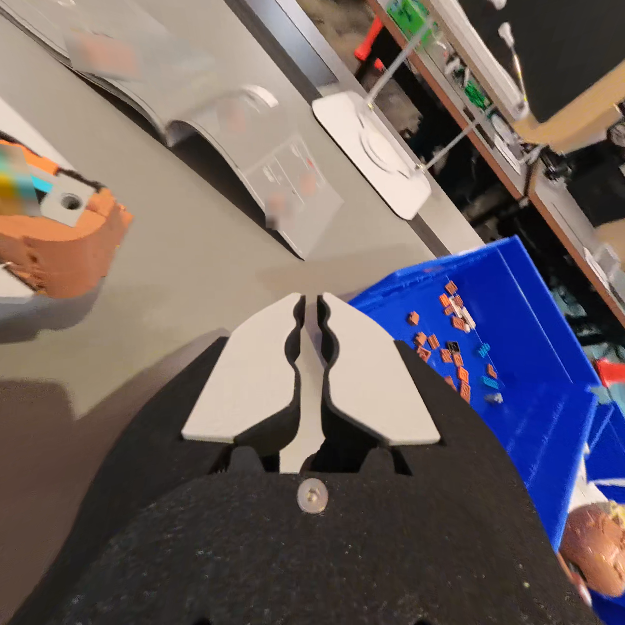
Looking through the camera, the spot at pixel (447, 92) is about 1231 mm away.
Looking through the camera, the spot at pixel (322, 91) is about 413 mm away.
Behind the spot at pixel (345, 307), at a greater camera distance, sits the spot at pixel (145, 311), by 74 mm.
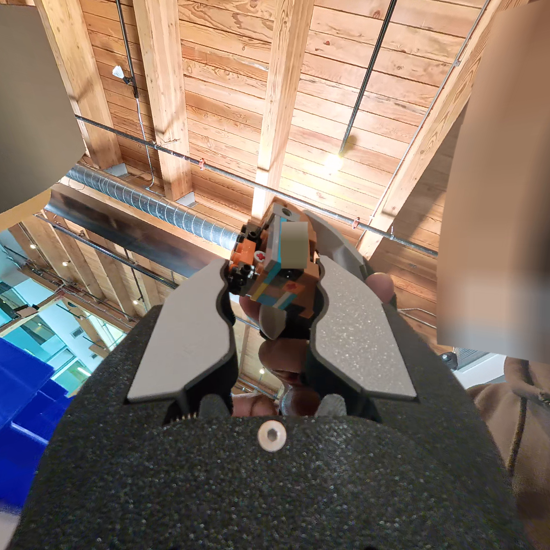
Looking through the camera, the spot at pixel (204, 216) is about 2555 mm away.
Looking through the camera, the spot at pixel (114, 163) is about 3427 mm away.
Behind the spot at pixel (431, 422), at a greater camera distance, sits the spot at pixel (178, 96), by 2417 mm.
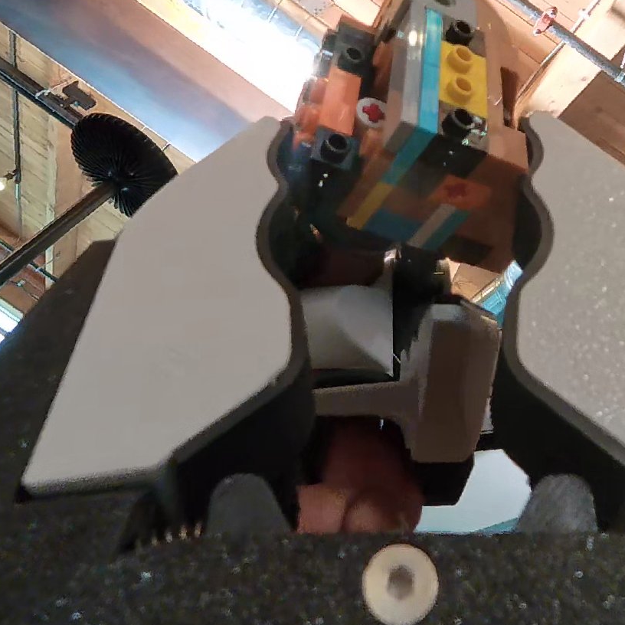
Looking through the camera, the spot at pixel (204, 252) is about 93 mm away.
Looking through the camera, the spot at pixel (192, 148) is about 2629 mm away.
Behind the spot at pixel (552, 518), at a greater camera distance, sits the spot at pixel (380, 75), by 54 mm.
